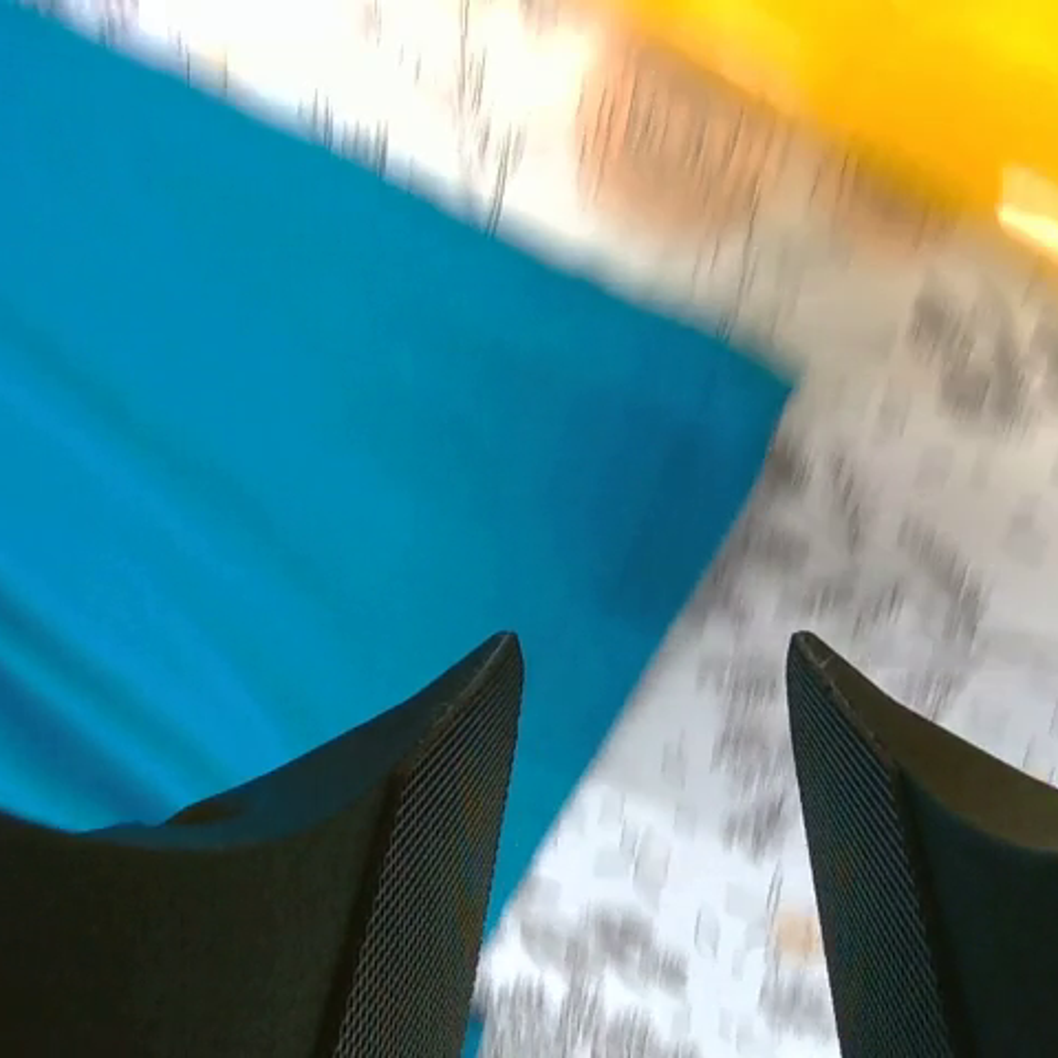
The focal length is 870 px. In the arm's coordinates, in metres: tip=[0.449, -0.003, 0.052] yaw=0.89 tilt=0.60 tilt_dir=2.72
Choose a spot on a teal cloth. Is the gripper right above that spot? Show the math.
Teal cloth: at (294, 439)
Where the gripper would land: (687, 573)
Error right in the picture ≈ -0.087 m
Error up in the picture ≈ 0.028 m
Picture right, in the arm's axes = (cos(yaw), sin(yaw)) = (cos(0.89), sin(0.89)) = (0.629, 0.777)
Picture up, in the arm's axes = (-sin(yaw), cos(yaw)) = (-0.777, 0.629)
Move = error right × picture right + error up × picture up = -0.087 × (0.629, 0.777) + 0.028 × (-0.777, 0.629) = (-0.076, -0.050) m
Target = tip + move = (0.449, -0.003) + (-0.076, -0.050) = (0.373, -0.053) m
Distance to move = √((-0.076)² + (-0.050)²) = 0.091 m
Lined up (within 0.02 m)? 0.091 ≥ 0.02, so no
